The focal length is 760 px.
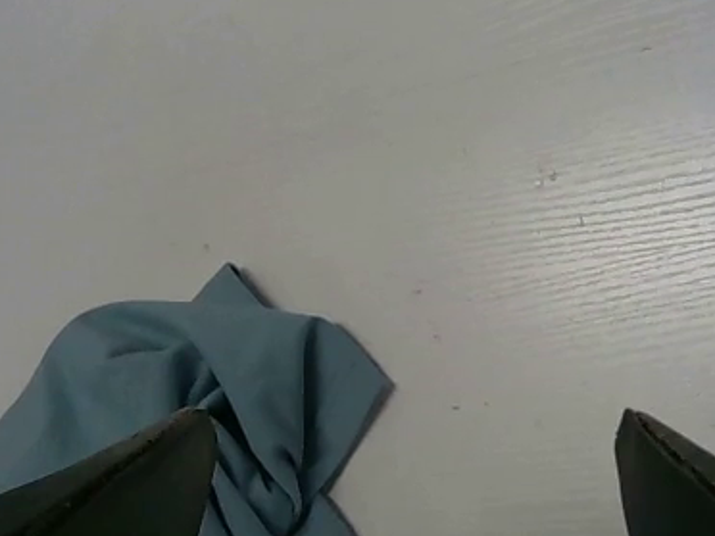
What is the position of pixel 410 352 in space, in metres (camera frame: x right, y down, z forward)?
(0.023, 0.037, 0.324)

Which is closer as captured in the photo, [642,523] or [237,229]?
[642,523]

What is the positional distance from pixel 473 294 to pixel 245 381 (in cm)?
10.5

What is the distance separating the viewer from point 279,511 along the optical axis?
32.3 cm

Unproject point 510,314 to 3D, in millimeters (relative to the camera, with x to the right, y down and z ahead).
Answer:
(62, 19, 298)

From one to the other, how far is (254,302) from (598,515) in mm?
184

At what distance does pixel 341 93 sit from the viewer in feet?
1.181

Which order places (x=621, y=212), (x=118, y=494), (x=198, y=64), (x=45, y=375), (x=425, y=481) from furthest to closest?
(x=198, y=64), (x=45, y=375), (x=425, y=481), (x=621, y=212), (x=118, y=494)

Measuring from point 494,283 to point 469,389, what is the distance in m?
0.045

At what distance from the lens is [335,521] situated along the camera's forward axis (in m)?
0.331

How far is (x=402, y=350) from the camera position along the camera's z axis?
32.6 centimetres

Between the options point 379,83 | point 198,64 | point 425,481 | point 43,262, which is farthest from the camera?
point 43,262

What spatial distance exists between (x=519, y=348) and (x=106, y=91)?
0.969 ft

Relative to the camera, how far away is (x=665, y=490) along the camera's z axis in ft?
0.365

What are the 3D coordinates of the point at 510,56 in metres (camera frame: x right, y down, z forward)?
(0.063, -0.086, 0.311)

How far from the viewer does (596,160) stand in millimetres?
285

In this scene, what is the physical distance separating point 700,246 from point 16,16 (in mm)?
450

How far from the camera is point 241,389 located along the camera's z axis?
0.326m

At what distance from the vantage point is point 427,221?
32.6 centimetres

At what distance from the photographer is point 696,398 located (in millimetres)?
253

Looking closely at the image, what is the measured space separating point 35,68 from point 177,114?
0.445 feet

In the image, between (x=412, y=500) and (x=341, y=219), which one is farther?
(x=341, y=219)

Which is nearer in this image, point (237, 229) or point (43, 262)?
point (237, 229)
